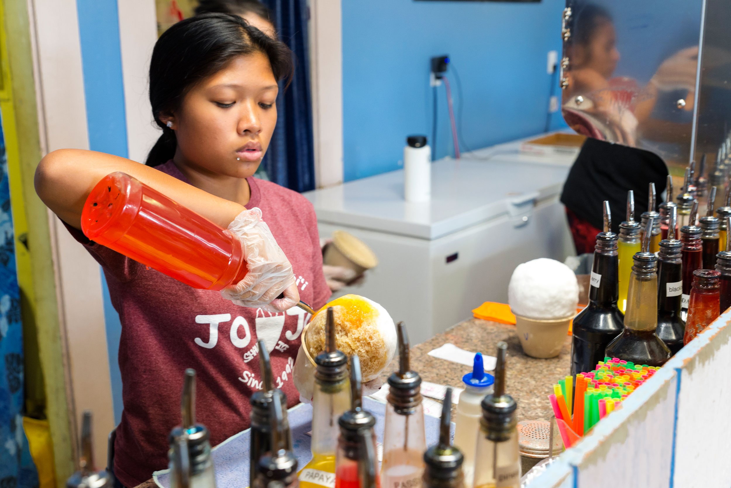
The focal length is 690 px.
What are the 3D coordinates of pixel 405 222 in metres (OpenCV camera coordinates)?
(0.14, -0.08, 2.45)

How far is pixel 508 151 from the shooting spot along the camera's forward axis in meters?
3.88

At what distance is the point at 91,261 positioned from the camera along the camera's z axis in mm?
2127

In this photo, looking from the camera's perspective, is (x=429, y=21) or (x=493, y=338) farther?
(x=429, y=21)

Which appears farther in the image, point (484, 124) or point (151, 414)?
point (484, 124)

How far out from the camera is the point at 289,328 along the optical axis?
1.35m

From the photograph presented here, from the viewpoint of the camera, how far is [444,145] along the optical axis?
12.2ft

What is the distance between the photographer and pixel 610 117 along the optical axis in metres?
1.61

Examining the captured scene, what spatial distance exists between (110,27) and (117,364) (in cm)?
108

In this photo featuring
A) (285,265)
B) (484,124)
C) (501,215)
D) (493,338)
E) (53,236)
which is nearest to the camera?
(285,265)

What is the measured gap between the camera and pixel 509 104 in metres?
4.24

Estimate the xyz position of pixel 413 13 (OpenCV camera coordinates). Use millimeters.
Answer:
(230, -1113, 3305)

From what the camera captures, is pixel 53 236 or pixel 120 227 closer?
pixel 120 227

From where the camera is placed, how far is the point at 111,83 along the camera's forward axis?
211 cm

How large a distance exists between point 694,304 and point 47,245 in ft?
5.90

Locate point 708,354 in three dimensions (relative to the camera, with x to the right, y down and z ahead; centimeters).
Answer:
(42, 14, 84)

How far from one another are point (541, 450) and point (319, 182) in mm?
2108

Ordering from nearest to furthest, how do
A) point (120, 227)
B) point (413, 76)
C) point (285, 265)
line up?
point (120, 227)
point (285, 265)
point (413, 76)

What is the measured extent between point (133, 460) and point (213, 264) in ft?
1.94

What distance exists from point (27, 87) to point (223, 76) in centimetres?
103

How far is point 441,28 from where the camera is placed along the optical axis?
352 cm

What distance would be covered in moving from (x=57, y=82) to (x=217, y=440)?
1.23 m

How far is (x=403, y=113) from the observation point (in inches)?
134
